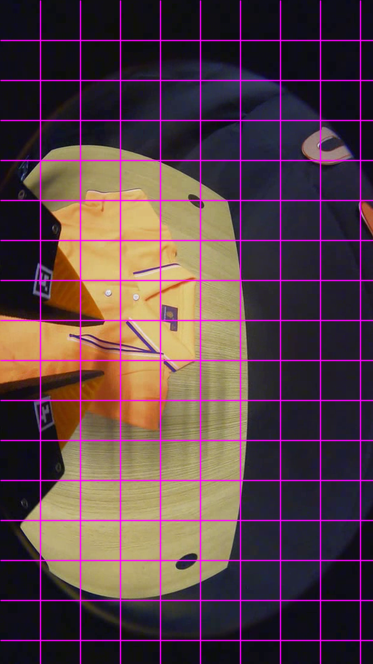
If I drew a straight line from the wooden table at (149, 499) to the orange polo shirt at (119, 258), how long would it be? approx. 35.2 cm
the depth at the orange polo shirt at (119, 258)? approx. 25.2 cm
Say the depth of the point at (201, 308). approx. 33.6 cm
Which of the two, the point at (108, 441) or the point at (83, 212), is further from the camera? the point at (83, 212)
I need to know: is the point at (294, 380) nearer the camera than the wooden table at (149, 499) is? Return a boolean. false
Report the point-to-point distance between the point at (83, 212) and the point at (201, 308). approx. 29.6 cm
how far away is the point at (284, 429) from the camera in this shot approx. 24.2 cm
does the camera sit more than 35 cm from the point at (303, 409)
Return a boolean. false
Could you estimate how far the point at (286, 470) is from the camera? approx. 20.5 cm
